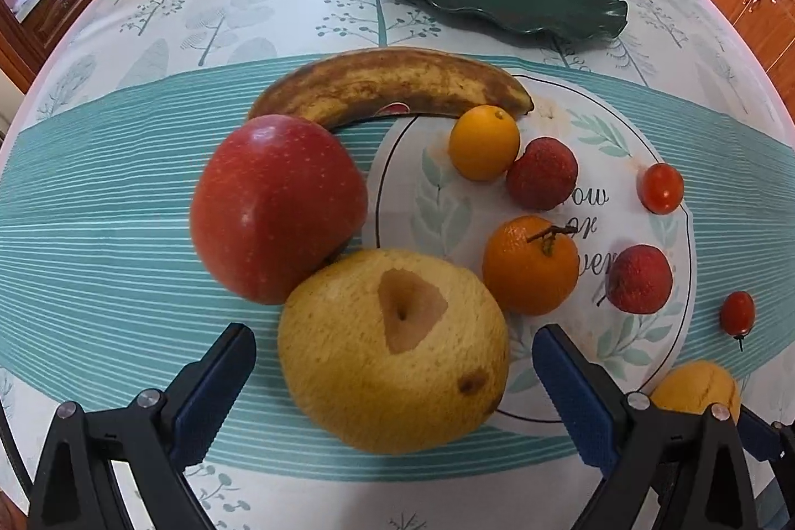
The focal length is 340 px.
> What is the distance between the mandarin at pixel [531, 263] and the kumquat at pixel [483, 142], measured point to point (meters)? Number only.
0.053
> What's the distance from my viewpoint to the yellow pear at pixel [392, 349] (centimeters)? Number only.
8.2
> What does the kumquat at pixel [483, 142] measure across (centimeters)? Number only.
3.0
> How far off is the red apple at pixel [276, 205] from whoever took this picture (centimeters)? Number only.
9.0
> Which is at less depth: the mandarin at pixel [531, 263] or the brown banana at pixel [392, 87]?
mandarin
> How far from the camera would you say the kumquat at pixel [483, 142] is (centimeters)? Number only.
13.4
